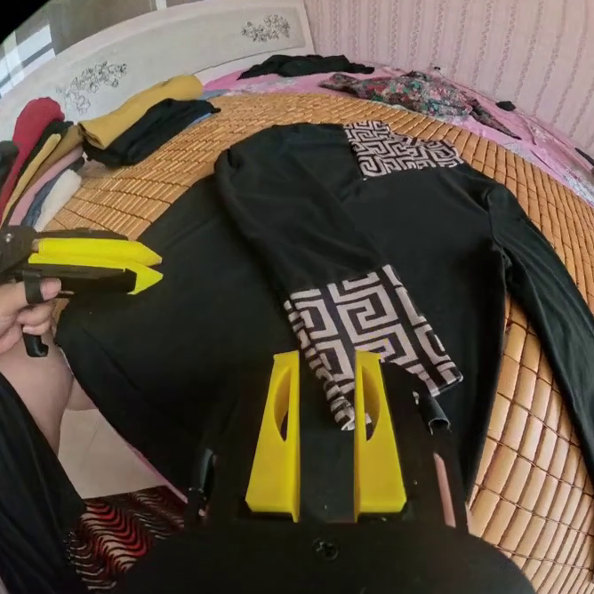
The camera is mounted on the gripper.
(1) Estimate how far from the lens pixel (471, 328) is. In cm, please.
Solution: 18.9 centimetres
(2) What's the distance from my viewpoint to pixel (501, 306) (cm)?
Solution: 18.7 centimetres
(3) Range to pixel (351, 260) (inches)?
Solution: 9.4 inches
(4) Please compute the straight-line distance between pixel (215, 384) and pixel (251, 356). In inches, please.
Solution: 1.5 inches
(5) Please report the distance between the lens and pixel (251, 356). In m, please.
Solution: 0.198 metres
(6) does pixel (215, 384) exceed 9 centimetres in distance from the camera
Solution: yes
